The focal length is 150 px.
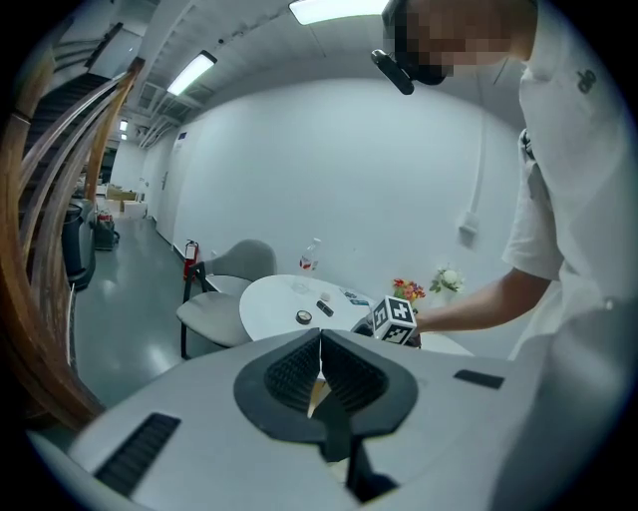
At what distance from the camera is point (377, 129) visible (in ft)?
2.337

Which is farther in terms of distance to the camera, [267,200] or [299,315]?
[267,200]

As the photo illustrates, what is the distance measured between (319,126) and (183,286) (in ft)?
6.458

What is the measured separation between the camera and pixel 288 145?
3.074 ft

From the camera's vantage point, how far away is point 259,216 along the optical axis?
1060 mm

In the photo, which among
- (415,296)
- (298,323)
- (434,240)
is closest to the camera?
(298,323)

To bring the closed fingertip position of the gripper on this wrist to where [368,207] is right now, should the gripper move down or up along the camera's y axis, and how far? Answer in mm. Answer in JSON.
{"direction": "up", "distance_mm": 318}

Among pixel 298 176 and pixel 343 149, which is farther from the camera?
pixel 298 176

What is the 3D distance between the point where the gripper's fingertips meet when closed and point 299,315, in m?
0.363

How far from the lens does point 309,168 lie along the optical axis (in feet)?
2.920

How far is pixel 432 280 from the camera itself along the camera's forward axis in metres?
0.671

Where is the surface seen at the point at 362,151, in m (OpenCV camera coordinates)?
(0.254, -0.610, 0.761)

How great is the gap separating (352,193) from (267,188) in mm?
622

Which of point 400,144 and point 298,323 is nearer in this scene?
point 298,323

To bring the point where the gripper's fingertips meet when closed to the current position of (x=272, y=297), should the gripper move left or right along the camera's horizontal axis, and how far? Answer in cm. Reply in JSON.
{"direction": "left", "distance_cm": 17.3}

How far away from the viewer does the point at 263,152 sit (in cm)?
102.6

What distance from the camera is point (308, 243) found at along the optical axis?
3.029 ft

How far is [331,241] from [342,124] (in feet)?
2.528

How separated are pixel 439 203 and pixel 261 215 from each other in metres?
1.131

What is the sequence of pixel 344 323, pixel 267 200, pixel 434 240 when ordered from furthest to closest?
pixel 267 200 → pixel 434 240 → pixel 344 323

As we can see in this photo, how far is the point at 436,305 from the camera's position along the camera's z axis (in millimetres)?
612

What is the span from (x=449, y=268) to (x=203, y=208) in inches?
83.12

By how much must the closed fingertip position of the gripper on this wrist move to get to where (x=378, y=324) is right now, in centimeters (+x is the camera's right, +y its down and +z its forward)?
(11.4, 9.0, 17.3)

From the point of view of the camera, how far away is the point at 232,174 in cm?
117.5

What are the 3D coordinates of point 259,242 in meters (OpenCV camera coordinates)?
(-0.394, -0.089, 0.960)

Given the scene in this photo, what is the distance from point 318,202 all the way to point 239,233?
0.722m

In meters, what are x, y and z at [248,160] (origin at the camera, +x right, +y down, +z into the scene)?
(-0.598, -0.811, 1.089)
